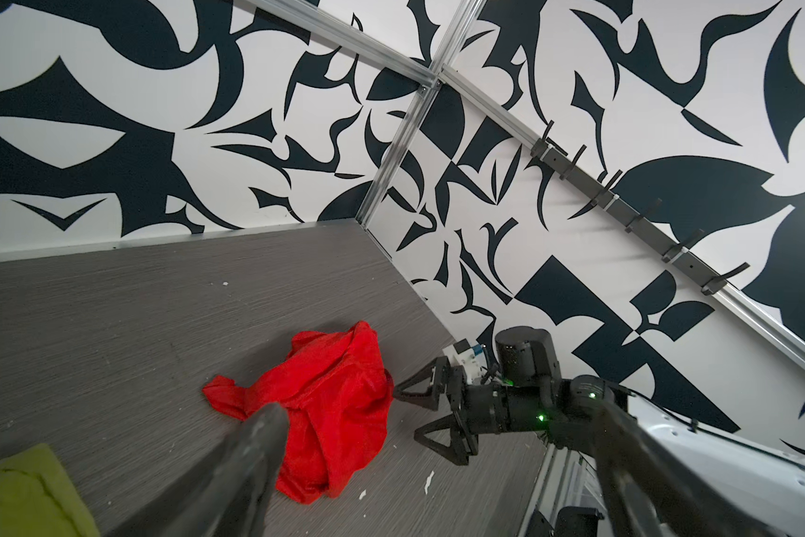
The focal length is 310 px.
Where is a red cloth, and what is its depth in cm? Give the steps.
Pixel: (333, 397)
Edges: (287, 357), (350, 478)
Size in pixels = √((350 - 287)² + (478 - 357)²) = 136 px
Actual size ≈ 17.6 cm
Depth = focal length · actual size / size in pixels = 310 · 17.6 / 136 = 40.1 cm
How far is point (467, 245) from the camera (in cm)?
80.4
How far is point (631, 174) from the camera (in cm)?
59.8
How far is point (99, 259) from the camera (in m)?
0.464
